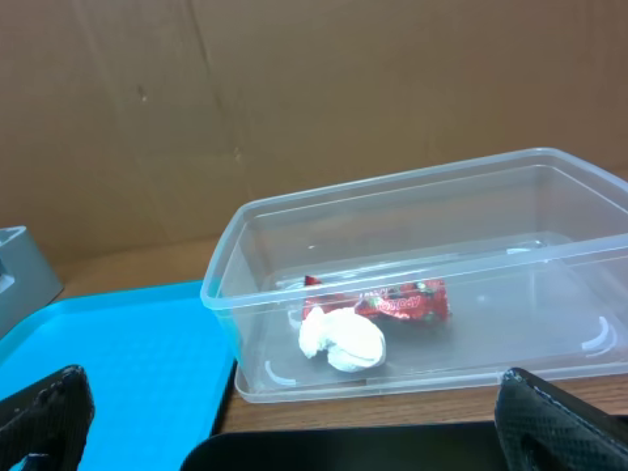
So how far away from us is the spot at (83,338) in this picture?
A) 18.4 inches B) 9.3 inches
A
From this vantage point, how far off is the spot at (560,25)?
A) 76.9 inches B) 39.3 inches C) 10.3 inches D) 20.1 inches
D
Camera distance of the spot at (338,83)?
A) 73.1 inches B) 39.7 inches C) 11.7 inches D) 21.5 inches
D
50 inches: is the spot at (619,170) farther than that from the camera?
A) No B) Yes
A
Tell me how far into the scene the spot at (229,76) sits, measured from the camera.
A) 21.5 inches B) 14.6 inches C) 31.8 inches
A
